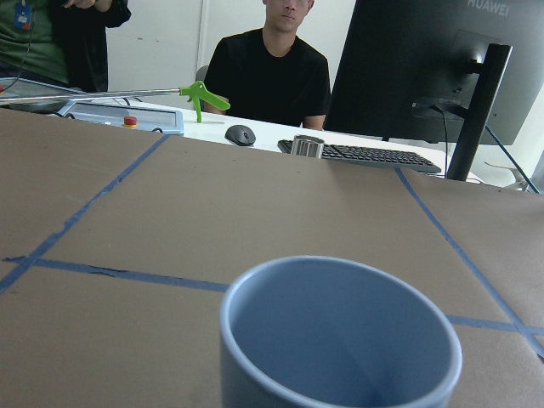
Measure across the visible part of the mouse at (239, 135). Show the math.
Actual span ≈ 8.3 cm
Endpoints: (225, 135), (254, 135)
Span in pixels = 254 − 225 = 29 px
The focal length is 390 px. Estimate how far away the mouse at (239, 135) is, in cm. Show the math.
Distance = focal length × actual span / span in pixels = 390 × 8.3 / 29 = 111.6 cm
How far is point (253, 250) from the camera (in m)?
0.37
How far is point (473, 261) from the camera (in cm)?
42.3
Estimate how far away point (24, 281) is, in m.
0.28
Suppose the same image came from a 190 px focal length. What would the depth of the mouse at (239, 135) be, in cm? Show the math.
Distance = focal length × actual span / span in pixels = 190 × 8.3 / 29 = 54.4 cm
